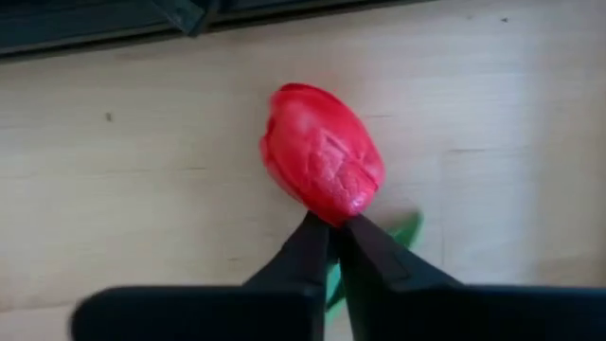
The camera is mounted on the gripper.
For a person standing where the camera is and facing the same way, which hand, left or right, is farther from the green leaf? left
Which side of centre, left or right, is the only one the green leaf is present in? right
